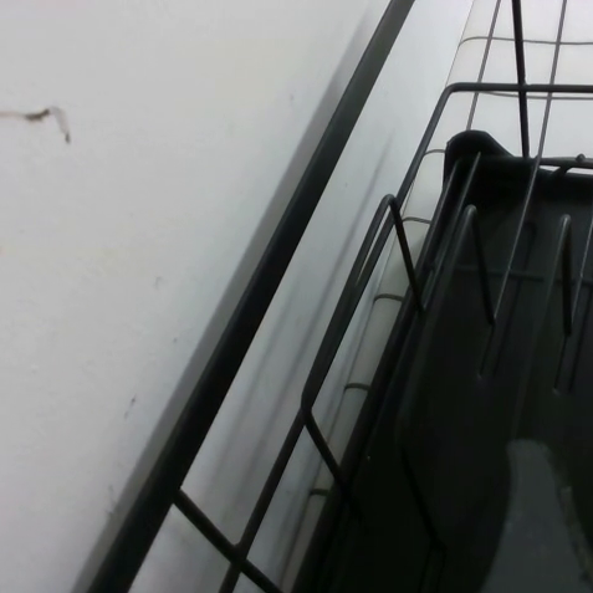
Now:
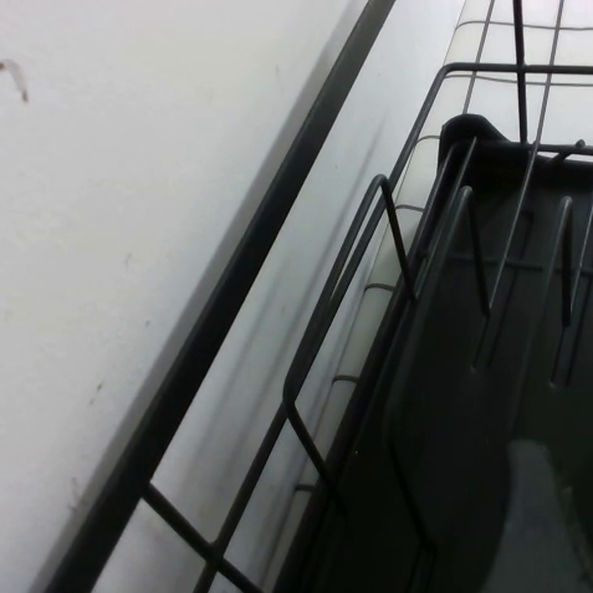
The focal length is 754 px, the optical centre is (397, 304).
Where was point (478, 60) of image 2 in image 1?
[480, 79]
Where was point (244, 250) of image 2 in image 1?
[262, 270]
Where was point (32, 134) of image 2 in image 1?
[74, 173]
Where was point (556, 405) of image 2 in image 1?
[559, 411]
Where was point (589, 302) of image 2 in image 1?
[591, 311]
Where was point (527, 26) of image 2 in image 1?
[529, 42]
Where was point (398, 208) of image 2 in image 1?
[405, 220]
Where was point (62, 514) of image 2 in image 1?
[101, 518]
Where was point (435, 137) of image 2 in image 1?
[441, 151]
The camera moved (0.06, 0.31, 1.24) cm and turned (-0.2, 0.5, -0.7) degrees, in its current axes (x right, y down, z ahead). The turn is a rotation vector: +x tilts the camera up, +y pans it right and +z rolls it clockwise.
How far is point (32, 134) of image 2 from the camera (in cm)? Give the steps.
Same point in image 1: (74, 173)
Lens distortion: small
Corrected for the turn = (74, 173) rotated by (0.2, -0.5, 0.7) degrees = (68, 166)
Disparity in x = 68 - 32 = 36 px
Pixels from centre = 68 - 397 = -329 px
Depth = (focal length × move right - pixels from centre × move ahead) / disparity = (754 × 0.06 - (-329) × 1.24) / 36 = (45.24 - (-407.96)) / 36 = 453.2 / 36 = 12.6 cm
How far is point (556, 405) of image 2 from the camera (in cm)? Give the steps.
Same point in image 1: (559, 411)
Lens distortion: small
Corrected for the turn = (559, 411) rotated by (0.2, -0.5, 0.7) degrees = (551, 410)
Disparity in x = 551 - 556 = -5 px, too small to triangulate
Depth ≈ 26.4 cm
